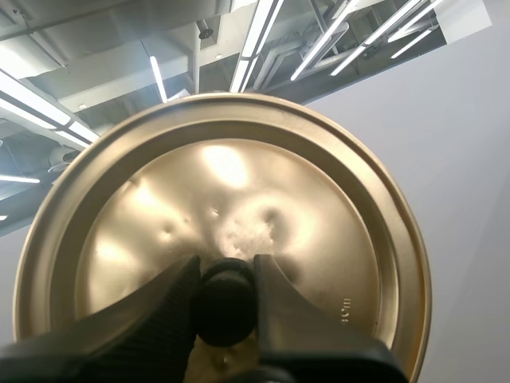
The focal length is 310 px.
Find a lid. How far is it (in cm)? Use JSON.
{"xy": [215, 175], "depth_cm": 15.3}
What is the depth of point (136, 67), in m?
2.95
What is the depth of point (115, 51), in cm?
258.2
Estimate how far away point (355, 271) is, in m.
0.15
